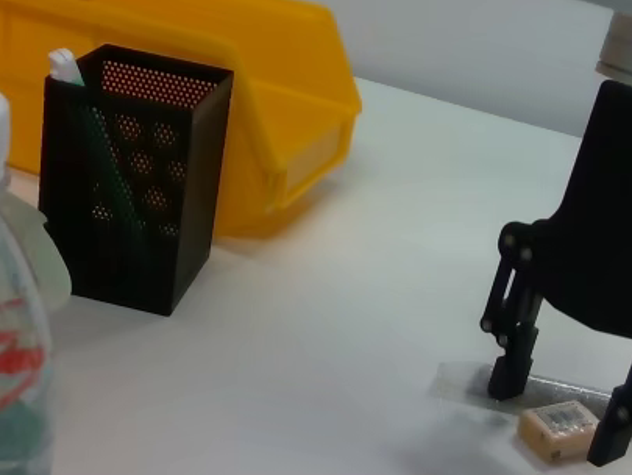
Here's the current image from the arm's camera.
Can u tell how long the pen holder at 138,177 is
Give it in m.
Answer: Approximately 0.130 meters.
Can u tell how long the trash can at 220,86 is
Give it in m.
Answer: Approximately 0.130 meters.
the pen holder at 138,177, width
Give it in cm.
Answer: Roughly 9.2 centimeters.
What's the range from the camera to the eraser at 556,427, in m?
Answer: Maybe 0.414 meters.
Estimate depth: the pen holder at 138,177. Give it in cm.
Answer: 44.5 centimeters or so.
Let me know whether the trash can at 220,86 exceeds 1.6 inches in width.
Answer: yes
